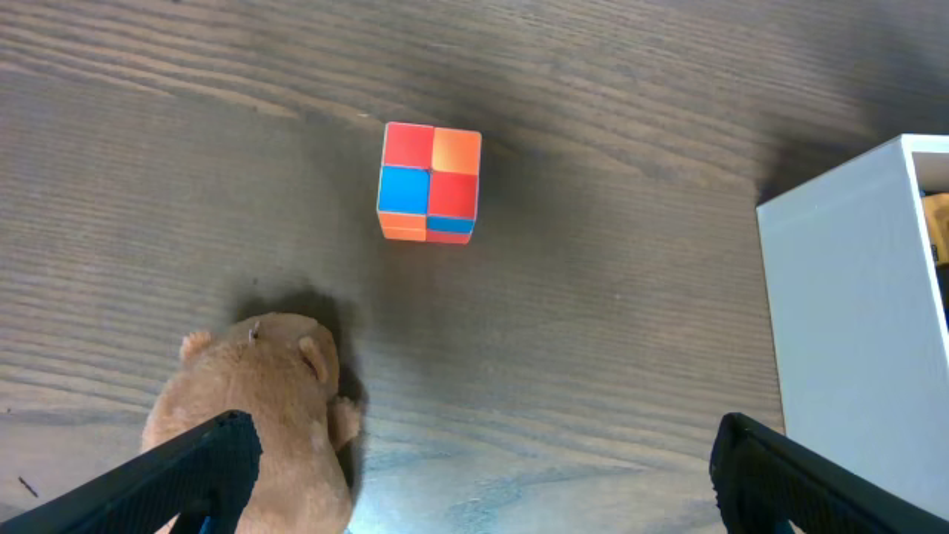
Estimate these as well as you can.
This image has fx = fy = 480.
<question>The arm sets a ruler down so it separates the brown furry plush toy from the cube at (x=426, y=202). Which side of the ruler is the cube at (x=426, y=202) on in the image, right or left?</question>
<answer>right</answer>
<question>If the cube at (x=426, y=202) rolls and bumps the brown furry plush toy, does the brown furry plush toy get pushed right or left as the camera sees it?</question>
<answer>left</answer>
